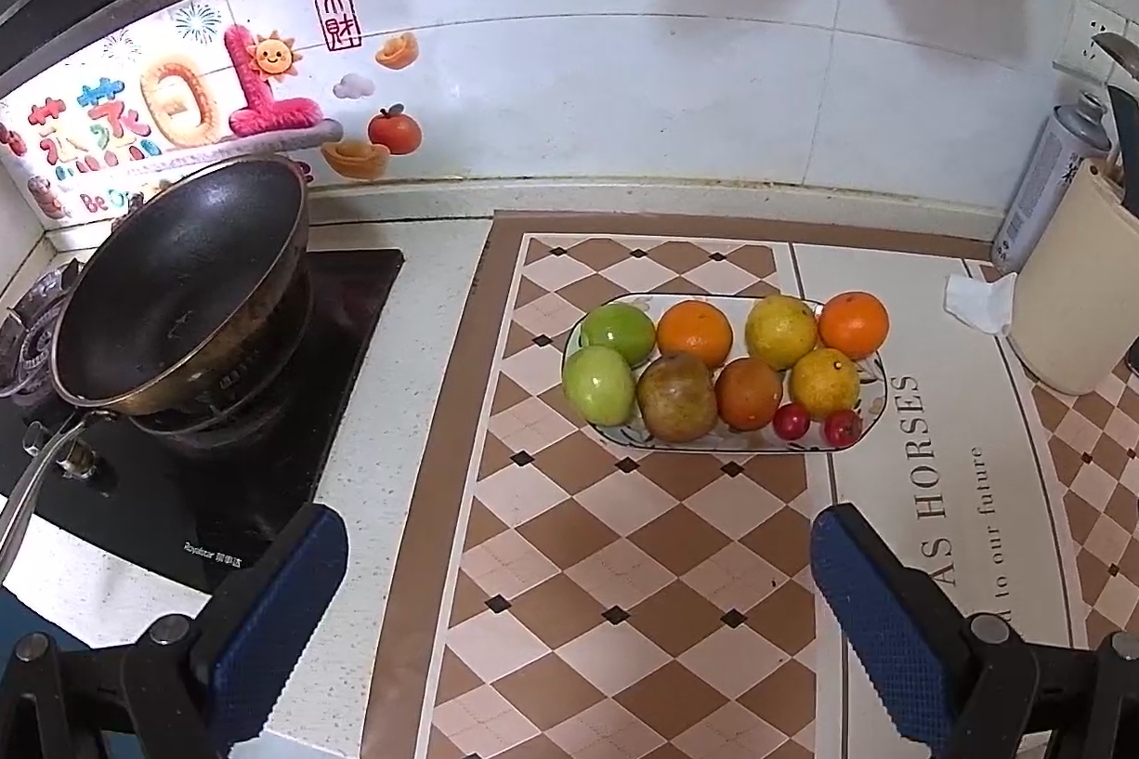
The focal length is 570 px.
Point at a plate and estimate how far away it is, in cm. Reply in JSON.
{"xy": [875, 404], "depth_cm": 42.5}
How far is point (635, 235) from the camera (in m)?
0.603
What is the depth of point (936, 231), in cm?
58.0
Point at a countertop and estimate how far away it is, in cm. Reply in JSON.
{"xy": [421, 232], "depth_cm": 63.0}
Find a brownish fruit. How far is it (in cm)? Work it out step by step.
Location: (676, 399)
Edges: (667, 353), (685, 443)
Size in pixels = sqrt((685 - 667)**2 + (443 - 353)**2) = 92 px
Real size ~ 6.7 cm
Distance from the camera = focal length * real size / size in pixels = 570 * 6.7 / 92 = 41.5 cm
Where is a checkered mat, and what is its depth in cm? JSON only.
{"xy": [620, 594], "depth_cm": 37.4}
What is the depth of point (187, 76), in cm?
49.8
